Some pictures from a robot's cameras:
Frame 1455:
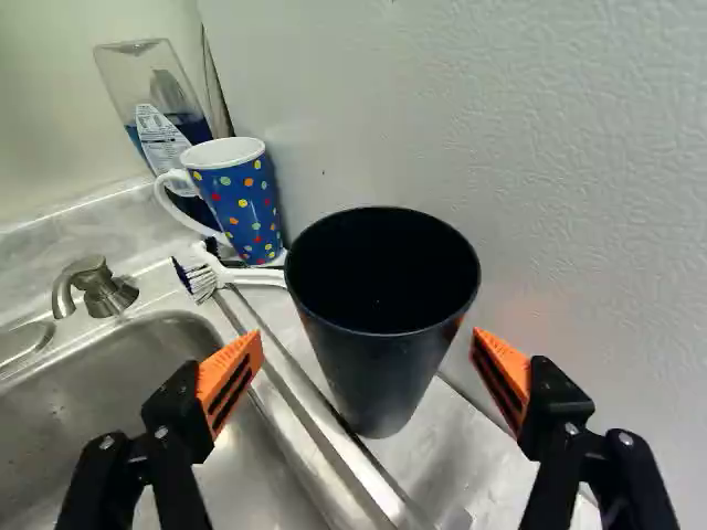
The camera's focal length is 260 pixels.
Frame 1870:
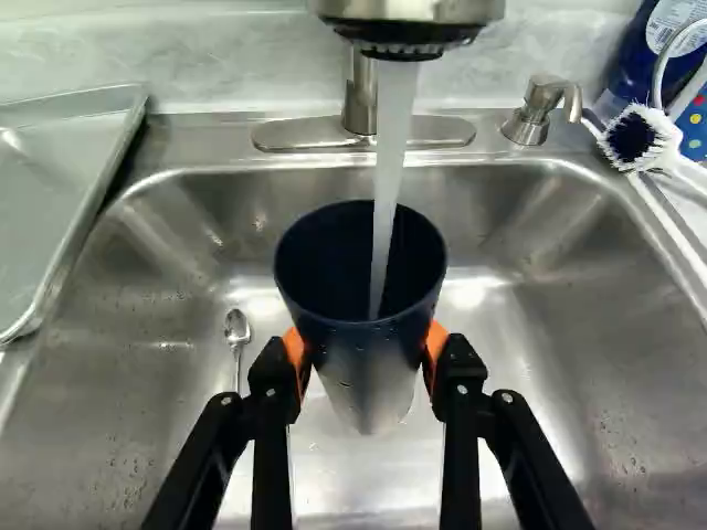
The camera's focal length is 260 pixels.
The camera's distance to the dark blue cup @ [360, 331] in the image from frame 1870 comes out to 10 cm.
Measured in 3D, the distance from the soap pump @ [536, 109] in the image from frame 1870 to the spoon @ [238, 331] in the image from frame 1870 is 47 cm.
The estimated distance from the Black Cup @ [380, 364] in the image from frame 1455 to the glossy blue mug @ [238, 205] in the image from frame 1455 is 27 cm.
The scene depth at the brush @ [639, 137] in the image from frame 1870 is 26 cm.
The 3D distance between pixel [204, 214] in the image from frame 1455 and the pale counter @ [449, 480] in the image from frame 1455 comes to 40 cm.
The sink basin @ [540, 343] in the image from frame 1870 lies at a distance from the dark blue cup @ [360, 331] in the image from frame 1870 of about 39 cm.
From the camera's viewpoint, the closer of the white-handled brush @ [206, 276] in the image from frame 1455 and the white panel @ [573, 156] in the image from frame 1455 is the white panel.
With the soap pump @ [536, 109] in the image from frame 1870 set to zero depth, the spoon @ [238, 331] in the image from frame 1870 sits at 10 cm.
